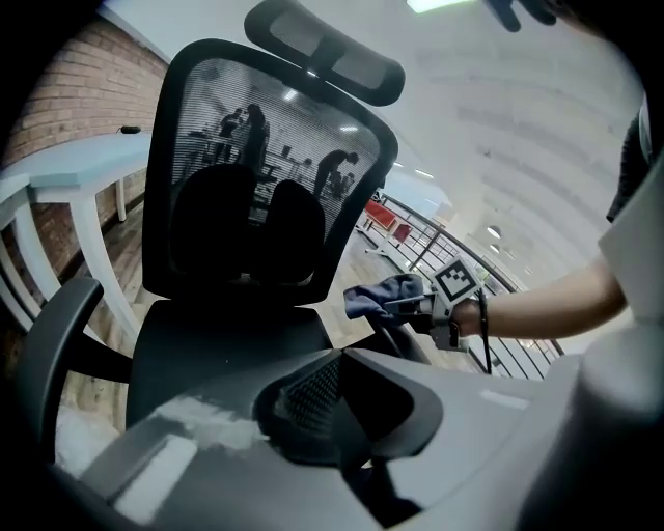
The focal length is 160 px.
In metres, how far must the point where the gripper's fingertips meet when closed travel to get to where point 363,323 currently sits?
1.269

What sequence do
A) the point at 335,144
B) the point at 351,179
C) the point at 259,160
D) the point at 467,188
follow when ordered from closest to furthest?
1. the point at 259,160
2. the point at 335,144
3. the point at 351,179
4. the point at 467,188

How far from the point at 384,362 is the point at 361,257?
7.632 ft

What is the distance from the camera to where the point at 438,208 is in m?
3.715

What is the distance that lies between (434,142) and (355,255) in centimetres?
283.9

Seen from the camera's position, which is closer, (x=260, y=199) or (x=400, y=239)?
(x=260, y=199)

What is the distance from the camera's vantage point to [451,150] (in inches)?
93.77

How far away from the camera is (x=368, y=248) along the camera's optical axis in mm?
2867

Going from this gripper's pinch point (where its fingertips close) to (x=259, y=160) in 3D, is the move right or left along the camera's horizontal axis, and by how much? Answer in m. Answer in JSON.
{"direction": "left", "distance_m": 0.150}

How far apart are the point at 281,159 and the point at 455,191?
4763 mm

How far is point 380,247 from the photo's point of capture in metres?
2.743

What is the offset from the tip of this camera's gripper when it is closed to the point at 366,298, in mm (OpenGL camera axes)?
(57, -5, -241)

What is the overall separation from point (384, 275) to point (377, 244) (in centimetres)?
101.0

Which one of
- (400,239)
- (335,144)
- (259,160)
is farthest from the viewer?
(400,239)

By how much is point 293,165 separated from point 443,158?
3.995m

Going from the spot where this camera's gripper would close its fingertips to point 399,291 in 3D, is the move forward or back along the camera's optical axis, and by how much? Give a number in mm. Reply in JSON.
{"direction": "forward", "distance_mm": 214}

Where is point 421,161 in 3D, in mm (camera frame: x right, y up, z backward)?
(1826, 2441, -2758)

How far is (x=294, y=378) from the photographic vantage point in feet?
0.210

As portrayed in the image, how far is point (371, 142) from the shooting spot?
307 mm

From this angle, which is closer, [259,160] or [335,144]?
[259,160]

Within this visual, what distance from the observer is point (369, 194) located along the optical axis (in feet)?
1.217

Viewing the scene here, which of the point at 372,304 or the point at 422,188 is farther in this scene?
the point at 422,188

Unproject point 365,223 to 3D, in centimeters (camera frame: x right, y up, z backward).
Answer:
(61.7, 109.7, -337.0)

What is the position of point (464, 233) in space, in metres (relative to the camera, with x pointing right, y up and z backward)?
(3.547, 1.096, -3.645)

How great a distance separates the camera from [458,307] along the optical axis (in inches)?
8.92

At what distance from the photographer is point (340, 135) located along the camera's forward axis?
0.898 feet

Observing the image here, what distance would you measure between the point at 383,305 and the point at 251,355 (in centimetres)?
32.4
